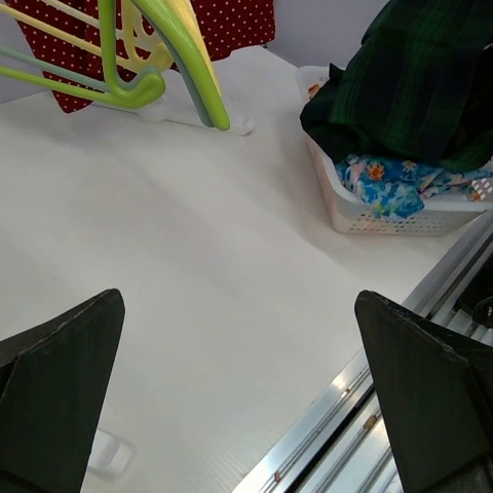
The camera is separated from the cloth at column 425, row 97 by 0.43 m.
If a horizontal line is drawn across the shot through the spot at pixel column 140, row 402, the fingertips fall above it.
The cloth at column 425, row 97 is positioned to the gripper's right.
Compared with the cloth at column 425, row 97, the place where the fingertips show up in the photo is lower.
